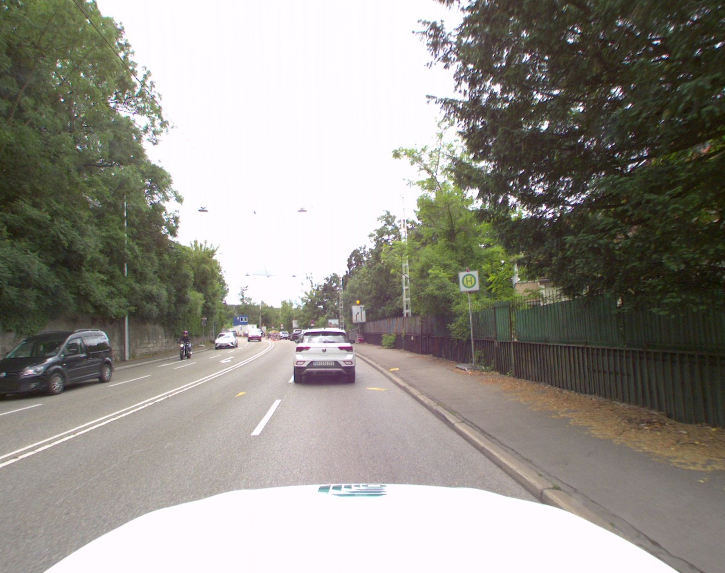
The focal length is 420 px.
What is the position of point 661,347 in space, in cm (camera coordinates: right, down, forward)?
(418, 86, 603)

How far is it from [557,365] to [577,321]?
1.09 metres

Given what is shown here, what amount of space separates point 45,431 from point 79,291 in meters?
13.9

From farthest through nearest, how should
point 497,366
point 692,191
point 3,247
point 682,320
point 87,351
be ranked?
point 3,247, point 87,351, point 497,366, point 682,320, point 692,191

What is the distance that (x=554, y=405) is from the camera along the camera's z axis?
22.7 feet

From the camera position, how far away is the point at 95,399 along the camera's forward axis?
32.2 feet

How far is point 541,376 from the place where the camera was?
9.26m

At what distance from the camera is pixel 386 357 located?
1928 cm

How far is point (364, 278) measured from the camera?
3907 cm

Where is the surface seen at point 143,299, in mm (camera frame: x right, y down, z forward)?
(-12704, 778, 23901)

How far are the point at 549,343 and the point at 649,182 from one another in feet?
17.1

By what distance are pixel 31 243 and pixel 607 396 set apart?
18.3 m

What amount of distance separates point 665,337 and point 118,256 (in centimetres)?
2269

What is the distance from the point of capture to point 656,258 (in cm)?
473

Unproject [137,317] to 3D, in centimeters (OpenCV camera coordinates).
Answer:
(-1325, 183, 2415)

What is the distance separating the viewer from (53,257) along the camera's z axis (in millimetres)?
15947

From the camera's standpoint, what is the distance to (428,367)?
560 inches

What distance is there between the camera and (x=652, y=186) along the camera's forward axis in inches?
170

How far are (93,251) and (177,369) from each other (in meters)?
6.17

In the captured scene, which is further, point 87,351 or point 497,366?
point 87,351

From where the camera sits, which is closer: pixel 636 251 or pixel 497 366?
pixel 636 251

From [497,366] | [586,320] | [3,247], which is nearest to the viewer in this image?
[586,320]

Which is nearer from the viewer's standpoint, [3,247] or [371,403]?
[371,403]
